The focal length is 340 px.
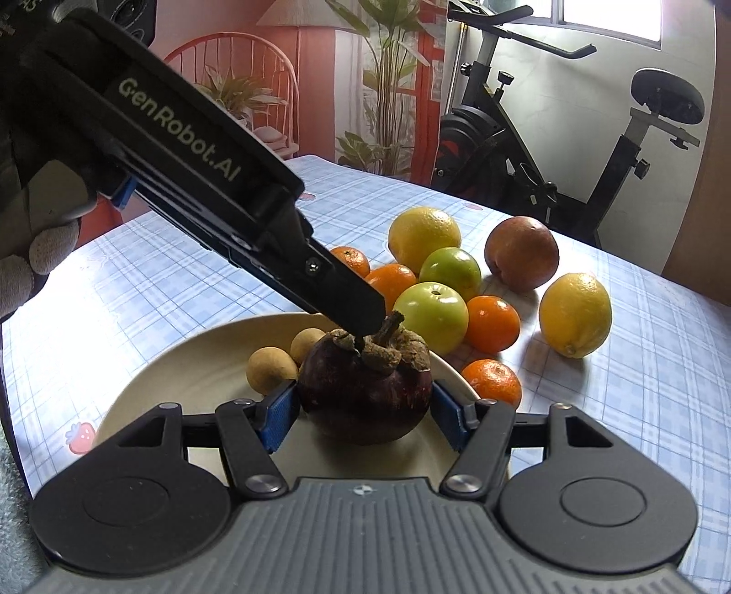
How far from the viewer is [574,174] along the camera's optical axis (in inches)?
42.92

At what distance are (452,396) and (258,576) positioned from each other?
0.283ft

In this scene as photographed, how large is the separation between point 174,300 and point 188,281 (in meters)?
0.029

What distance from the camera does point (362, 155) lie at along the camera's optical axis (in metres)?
1.046

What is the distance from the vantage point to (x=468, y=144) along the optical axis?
112.1 cm

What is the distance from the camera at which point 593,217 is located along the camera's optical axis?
2.679 feet

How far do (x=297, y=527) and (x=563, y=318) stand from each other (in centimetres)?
22.4

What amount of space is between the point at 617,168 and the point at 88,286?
1.128m

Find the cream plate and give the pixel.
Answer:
(183, 366)

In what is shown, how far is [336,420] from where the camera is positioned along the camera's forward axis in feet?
0.379

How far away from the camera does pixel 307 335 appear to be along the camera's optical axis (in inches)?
6.94

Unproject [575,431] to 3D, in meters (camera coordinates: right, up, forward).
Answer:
(0.056, -0.034, 0.072)

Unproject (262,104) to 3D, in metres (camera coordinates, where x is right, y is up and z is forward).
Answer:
(-0.275, 0.544, 0.803)

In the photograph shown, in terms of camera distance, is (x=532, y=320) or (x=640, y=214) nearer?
(x=532, y=320)

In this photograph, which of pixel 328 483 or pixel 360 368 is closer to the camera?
pixel 328 483

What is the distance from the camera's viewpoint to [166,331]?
0.237m

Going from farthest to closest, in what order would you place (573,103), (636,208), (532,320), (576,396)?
(573,103), (636,208), (532,320), (576,396)

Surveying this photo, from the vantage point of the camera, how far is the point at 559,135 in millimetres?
1071
